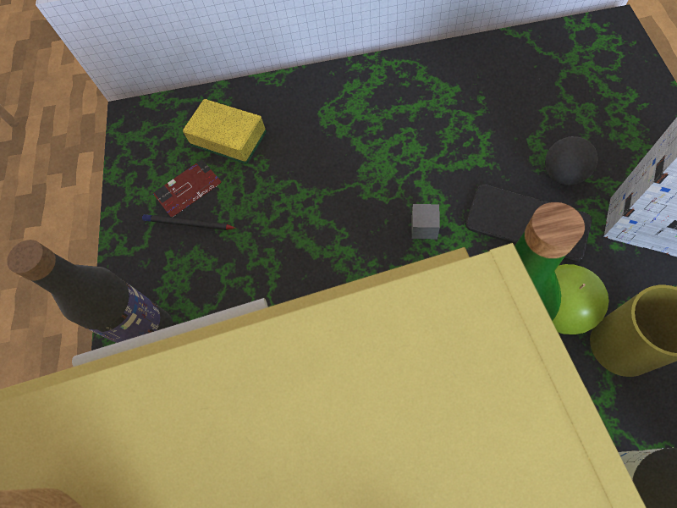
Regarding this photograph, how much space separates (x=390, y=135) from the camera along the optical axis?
0.693 m

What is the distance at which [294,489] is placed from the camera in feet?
0.669

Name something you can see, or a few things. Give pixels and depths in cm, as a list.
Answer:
- sponge [225, 131]: 67.9 cm
- cube [426, 221]: 59.5 cm
- card [187, 188]: 68.7 cm
- bottle [89, 294]: 44.9 cm

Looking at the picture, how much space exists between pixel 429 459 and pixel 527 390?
0.053 meters

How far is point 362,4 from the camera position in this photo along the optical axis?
0.708 m

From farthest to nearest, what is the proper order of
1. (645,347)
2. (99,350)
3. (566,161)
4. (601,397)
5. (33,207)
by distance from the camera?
(33,207) > (566,161) > (601,397) > (645,347) > (99,350)

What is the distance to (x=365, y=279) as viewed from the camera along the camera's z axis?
255mm

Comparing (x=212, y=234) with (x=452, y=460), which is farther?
(x=212, y=234)

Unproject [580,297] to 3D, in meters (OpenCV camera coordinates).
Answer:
(0.253, 0.045, 0.500)

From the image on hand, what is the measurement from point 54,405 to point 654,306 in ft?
1.784

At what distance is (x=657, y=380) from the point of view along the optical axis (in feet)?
1.725

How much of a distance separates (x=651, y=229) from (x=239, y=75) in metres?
0.634

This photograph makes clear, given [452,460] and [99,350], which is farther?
[99,350]

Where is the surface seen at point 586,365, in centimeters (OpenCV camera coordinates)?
(27.8, 12.5, 53.9)

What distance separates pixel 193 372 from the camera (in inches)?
9.01

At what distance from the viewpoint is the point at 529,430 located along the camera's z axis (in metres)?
0.205

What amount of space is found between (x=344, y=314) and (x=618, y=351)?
39.2cm

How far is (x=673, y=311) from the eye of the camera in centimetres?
49.0
